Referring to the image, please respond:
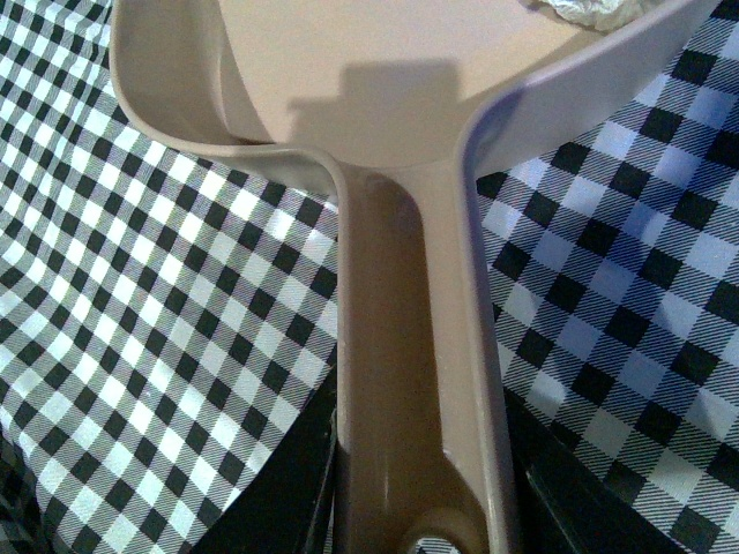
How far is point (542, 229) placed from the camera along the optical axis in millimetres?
157

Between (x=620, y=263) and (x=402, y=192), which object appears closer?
(x=402, y=192)

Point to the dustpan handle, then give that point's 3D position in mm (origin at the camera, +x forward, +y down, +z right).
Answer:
(411, 368), at (90, 17, 8)

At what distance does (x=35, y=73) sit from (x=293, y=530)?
0.317 m

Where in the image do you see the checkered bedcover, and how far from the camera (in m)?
(139, 324), 0.210 m

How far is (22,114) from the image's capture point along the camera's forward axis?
0.862 ft

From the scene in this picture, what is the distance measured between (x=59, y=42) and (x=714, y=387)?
0.351 m

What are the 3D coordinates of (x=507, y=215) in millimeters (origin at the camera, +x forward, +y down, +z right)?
(161, -24, 48)

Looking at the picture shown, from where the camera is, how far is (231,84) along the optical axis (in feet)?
0.654

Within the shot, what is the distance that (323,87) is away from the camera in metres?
0.187

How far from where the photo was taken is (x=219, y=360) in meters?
0.191

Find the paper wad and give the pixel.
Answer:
[590, 10]

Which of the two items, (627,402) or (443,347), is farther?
(627,402)

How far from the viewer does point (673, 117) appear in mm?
149

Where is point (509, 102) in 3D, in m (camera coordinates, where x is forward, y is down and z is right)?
(0.097, -0.038, 0.030)

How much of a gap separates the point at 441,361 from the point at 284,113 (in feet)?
0.465

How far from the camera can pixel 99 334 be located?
216mm

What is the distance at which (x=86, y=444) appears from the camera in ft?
0.668

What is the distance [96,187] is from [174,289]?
3.02 inches
